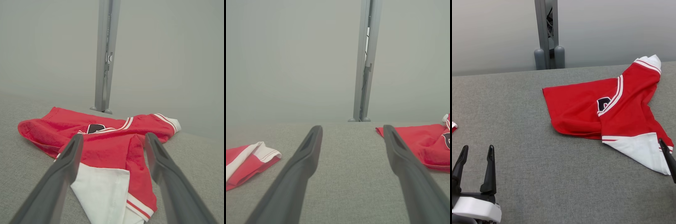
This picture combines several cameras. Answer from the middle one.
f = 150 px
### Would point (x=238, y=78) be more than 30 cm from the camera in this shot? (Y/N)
Y.

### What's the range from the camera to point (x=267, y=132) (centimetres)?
Around 39.7 cm.

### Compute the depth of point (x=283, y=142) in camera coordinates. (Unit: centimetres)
The depth is 34.8 cm.

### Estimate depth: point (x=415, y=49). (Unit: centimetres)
62.5 cm, roughly.

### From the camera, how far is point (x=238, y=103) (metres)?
Approximately 0.721 m.

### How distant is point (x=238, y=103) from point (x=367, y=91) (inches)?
Roughly 22.7 in.

